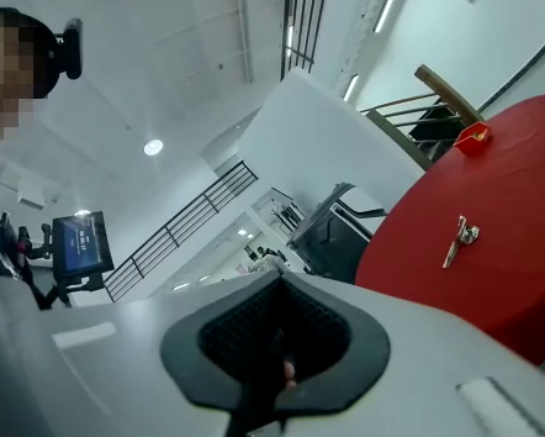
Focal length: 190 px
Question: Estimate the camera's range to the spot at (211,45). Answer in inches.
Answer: 143.5 in.

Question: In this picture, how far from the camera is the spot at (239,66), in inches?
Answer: 186.1 in.

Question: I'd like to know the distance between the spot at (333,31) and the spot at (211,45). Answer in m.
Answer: 3.690 m.

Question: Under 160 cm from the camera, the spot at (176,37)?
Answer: Nope.

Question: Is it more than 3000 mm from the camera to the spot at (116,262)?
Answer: Yep.

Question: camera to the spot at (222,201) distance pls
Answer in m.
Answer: 5.343 m.

